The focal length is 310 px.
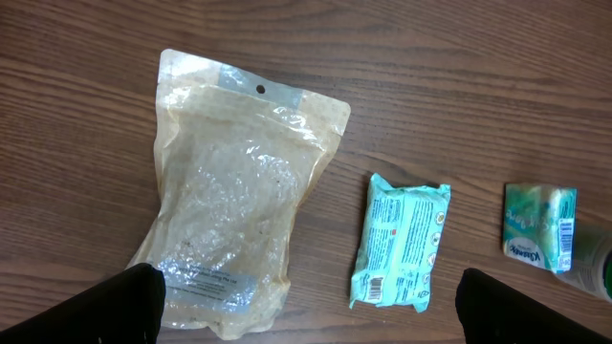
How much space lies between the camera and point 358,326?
30.9 centimetres

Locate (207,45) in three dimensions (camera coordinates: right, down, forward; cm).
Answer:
(-8.6, -11.1, 26.9)

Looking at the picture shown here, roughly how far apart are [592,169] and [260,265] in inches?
14.15

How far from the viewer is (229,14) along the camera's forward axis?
0.885 feet

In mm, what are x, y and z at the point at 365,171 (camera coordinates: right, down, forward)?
(56, -1, 297)

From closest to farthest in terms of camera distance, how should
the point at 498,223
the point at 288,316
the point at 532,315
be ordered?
the point at 532,315 < the point at 288,316 < the point at 498,223

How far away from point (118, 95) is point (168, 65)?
6.3 cm

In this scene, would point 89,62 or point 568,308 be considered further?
point 568,308

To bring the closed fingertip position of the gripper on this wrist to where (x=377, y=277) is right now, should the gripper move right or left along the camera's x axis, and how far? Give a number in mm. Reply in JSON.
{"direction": "right", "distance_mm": 66}

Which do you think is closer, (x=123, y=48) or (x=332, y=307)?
(x=123, y=48)

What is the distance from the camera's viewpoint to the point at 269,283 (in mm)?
260

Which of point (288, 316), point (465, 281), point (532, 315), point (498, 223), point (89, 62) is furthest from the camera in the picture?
point (498, 223)

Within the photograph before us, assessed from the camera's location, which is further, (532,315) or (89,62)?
(89,62)

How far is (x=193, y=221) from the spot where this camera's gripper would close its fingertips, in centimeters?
17.1

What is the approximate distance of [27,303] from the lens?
0.877 feet

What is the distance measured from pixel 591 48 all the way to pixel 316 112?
30.0cm

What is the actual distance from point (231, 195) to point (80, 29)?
0.617 ft

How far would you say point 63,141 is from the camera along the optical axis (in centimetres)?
26.0

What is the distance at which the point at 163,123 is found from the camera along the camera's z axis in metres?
0.246

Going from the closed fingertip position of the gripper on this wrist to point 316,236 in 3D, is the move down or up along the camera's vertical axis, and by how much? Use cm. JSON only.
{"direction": "down", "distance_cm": 2.7}

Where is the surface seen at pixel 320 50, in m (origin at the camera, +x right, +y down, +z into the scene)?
(0.013, -0.112, 0.282)

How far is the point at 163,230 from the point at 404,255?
0.679 ft

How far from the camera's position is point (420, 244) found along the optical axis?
0.925 feet

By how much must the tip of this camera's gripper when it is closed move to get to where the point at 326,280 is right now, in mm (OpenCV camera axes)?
(20, 71, 205)

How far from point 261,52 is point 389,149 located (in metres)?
0.149

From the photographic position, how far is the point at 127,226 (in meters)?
0.273

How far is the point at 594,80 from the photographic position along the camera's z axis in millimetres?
320
